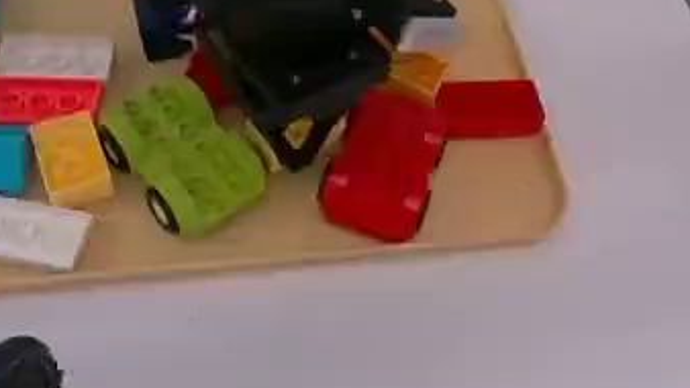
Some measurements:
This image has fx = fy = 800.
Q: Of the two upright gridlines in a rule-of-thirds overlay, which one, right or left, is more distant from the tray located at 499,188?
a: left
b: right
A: a
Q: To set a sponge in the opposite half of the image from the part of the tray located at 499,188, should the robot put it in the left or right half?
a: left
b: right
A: a
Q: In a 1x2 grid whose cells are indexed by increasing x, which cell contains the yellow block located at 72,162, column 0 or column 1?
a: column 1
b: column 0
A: b
